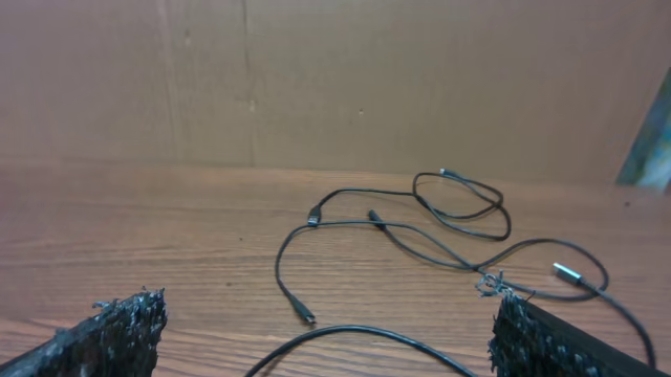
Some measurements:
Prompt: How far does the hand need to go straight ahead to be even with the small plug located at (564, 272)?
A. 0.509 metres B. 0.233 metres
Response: B.

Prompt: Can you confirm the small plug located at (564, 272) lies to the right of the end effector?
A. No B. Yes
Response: B.

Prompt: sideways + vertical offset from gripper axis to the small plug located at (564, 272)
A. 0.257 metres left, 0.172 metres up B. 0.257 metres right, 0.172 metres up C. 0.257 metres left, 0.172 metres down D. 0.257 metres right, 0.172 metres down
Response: D.

